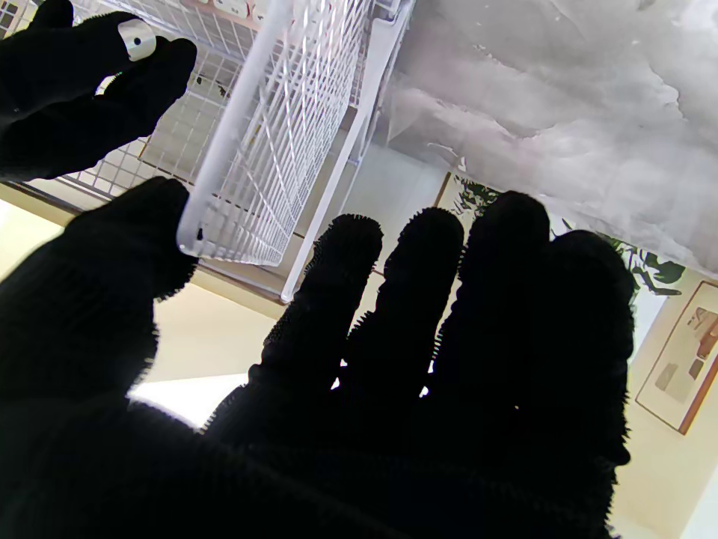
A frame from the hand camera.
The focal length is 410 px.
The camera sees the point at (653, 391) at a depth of 48.5 cm.
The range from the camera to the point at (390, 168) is 46.7 cm.
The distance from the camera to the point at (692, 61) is 19.5 cm.
